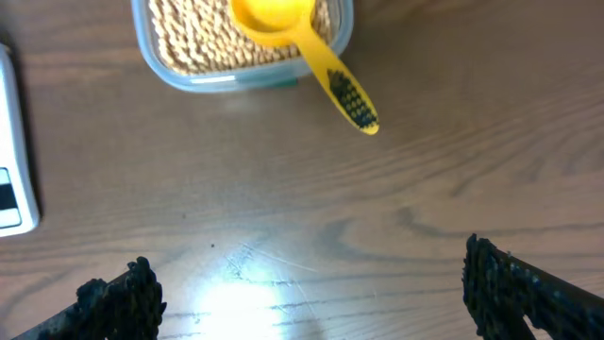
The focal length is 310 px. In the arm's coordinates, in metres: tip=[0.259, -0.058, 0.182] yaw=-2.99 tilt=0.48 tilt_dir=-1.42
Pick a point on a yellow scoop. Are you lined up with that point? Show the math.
Yellow scoop: pixel (274, 20)
Where the gripper would land: (299, 216)
Gap right in the picture ~ -0.021 m
Gap up in the picture ~ 0.159 m
Picture right, in the arm's axes = (cos(yaw), sin(yaw)) = (cos(-2.99), sin(-2.99)) = (-0.989, -0.151)
Picture up, in the arm's axes = (-sin(yaw), cos(yaw)) = (0.151, -0.989)
Move = gap right * picture right + gap up * picture up = -0.021 * (-0.989, -0.151) + 0.159 * (0.151, -0.989) = (0.045, -0.154) m
Target = tip + move = (0.259, -0.058) + (0.045, -0.154) = (0.304, -0.212) m
Distance to move = sqrt(0.045**2 + (-0.154)**2) = 0.160 m
Lined up (within 0.02 m)? 0.160 >= 0.02, so no
